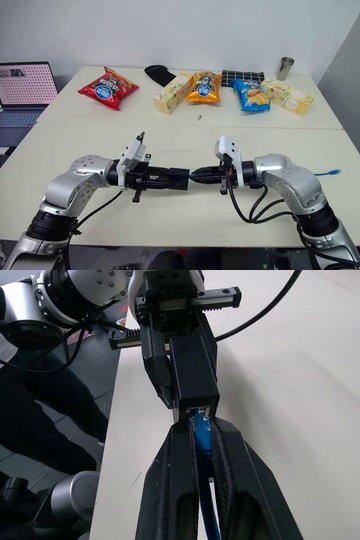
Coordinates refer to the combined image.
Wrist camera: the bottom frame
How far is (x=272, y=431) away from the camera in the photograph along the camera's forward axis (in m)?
0.220

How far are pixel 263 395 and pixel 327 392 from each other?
6.5 cm

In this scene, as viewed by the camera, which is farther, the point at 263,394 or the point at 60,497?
the point at 60,497

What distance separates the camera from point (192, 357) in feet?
0.356

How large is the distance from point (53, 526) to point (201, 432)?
1.205ft

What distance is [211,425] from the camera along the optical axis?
0.289 feet

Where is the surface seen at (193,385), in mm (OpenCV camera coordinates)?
(7, -9, 103)

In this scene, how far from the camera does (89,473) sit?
0.381 meters

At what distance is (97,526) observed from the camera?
0.681 ft

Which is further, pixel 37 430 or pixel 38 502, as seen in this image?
pixel 37 430

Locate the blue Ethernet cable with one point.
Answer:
(201,439)

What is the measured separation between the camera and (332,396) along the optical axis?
229 millimetres

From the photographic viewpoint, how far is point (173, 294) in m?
0.145

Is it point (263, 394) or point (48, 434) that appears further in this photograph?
point (48, 434)

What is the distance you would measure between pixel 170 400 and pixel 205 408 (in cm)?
2.6

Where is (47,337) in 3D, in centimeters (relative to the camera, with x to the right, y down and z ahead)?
(-15.4, -8.1, 26.1)

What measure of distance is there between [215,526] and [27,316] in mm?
276

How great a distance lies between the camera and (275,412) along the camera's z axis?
233 millimetres
